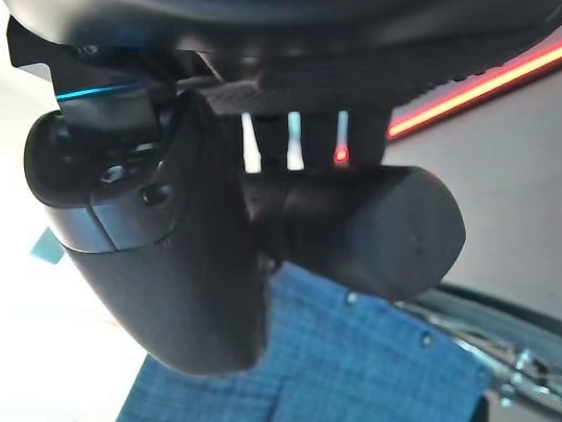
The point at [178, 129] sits 0.06 m from the camera.
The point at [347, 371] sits 0.22 m from the camera.
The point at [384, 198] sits 0.08 m from the camera.
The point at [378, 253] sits 0.08 m from the camera.
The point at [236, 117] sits 0.11 m from the camera.
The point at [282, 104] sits 0.08 m from the camera.
